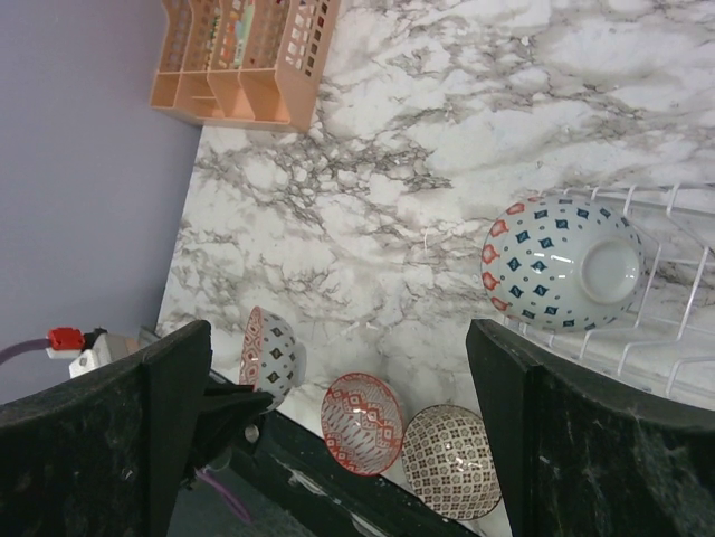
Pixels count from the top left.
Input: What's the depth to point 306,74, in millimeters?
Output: 664
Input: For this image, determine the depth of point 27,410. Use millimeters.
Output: 77
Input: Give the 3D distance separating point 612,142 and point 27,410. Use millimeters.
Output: 513
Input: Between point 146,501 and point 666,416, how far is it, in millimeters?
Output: 106
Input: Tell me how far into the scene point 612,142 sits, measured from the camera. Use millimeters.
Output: 447
